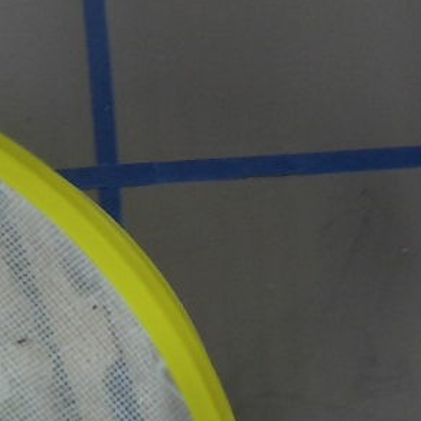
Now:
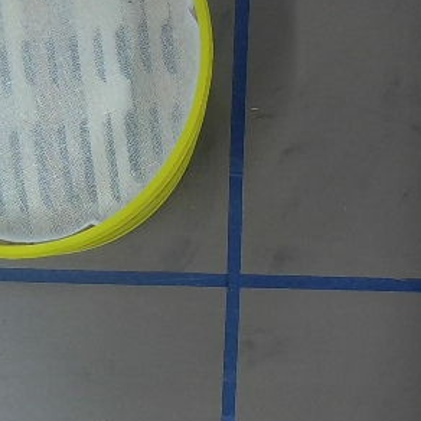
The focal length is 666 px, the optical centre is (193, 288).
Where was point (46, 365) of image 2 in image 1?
out of view
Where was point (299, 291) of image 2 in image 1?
out of view
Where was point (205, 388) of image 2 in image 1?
out of view
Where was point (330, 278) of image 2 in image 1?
out of view
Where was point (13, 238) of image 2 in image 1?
out of view
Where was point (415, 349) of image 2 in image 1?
out of view
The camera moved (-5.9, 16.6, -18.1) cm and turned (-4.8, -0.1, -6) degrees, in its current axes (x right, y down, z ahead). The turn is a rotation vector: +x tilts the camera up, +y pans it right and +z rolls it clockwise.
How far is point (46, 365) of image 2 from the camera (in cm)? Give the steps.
Match in image 1: out of view, so can't triangulate
Estimated depth ≈ 48.9 cm
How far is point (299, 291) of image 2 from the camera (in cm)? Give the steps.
Match in image 1: out of view, so can't triangulate
Estimated depth ≈ 49.0 cm
